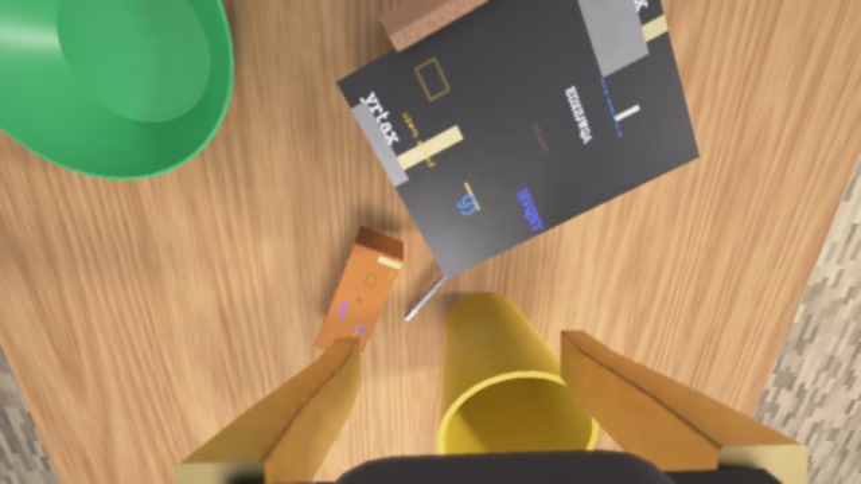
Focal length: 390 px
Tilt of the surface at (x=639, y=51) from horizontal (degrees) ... 0
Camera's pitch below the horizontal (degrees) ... 69
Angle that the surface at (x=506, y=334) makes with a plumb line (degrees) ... 7
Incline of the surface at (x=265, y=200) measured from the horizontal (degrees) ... 0
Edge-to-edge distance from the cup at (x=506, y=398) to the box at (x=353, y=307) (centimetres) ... 4
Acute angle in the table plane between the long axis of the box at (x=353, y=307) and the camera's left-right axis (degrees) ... 67
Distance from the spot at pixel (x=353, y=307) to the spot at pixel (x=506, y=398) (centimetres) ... 11
